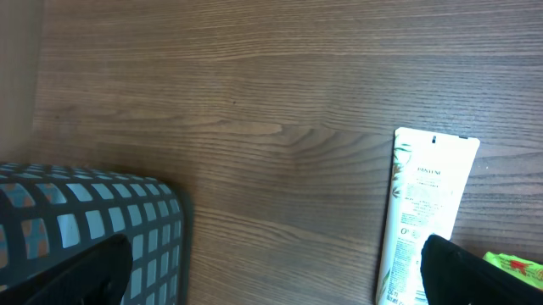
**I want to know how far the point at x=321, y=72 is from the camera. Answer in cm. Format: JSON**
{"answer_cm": 33.1}

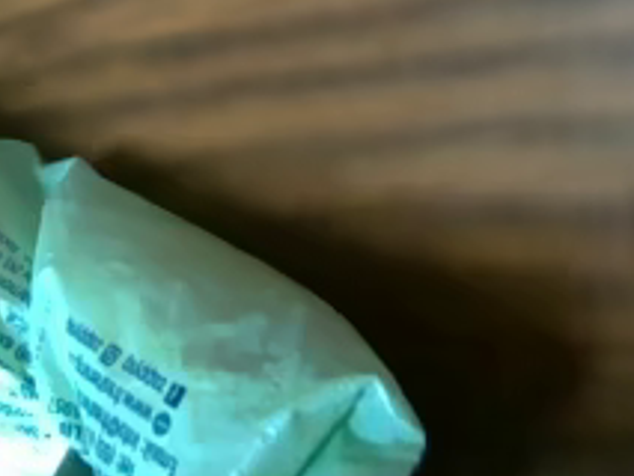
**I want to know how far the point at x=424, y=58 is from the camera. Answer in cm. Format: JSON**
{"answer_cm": 8.4}

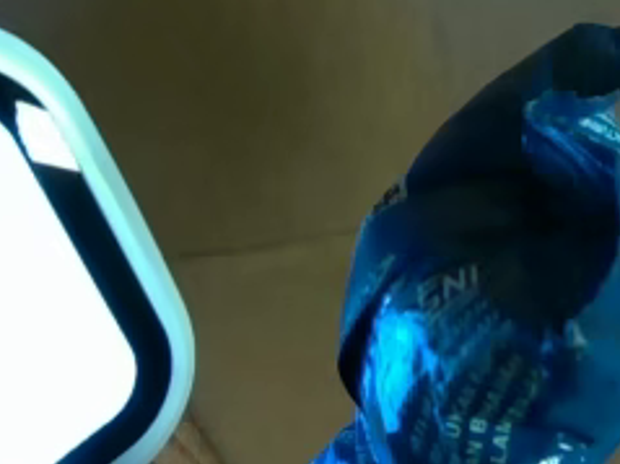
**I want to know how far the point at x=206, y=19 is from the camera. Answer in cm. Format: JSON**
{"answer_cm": 20.4}

